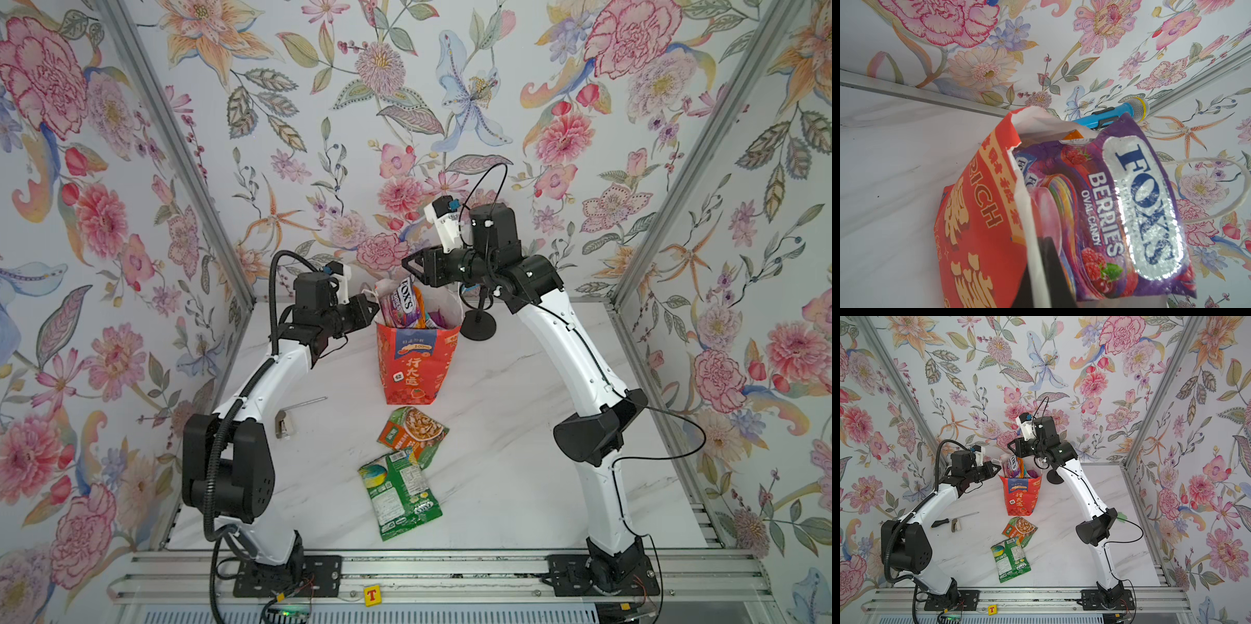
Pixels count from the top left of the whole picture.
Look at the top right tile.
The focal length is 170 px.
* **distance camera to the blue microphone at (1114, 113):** 354 mm
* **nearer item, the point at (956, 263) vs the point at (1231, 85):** the point at (956, 263)
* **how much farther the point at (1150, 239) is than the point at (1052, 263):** 43 mm
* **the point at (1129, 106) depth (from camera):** 360 mm
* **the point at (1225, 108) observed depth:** 583 mm
